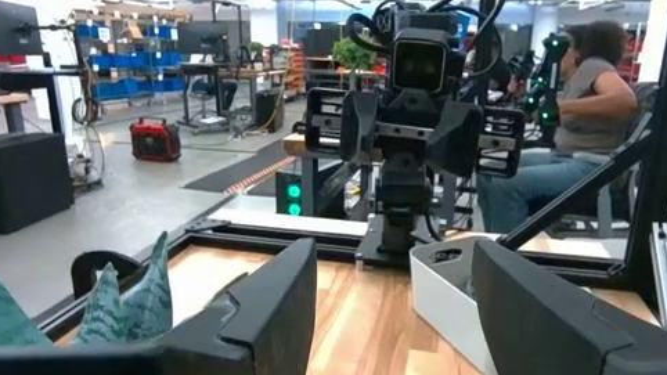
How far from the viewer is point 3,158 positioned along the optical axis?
3.01m

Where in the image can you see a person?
(590, 85)

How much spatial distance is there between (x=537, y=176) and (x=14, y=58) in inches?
167.50

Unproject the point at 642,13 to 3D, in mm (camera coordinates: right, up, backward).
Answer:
(3191, 1800, -4350)

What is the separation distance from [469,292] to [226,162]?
4.37 meters

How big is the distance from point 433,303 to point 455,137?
273 mm

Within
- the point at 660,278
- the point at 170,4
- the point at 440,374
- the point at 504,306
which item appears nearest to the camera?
the point at 504,306

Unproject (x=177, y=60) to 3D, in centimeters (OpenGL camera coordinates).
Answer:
(-187.4, 154.4, -555.8)

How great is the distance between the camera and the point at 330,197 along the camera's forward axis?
2.22 meters

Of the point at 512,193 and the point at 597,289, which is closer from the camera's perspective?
the point at 597,289

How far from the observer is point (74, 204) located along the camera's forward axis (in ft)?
11.81

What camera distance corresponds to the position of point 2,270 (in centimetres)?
256.9

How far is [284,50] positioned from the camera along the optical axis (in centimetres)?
533.0

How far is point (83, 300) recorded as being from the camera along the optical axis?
2.117ft

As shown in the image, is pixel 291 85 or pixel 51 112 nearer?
pixel 51 112

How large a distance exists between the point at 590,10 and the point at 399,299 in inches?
198.90

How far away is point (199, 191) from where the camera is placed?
3840 mm

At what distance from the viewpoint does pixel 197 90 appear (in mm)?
5702
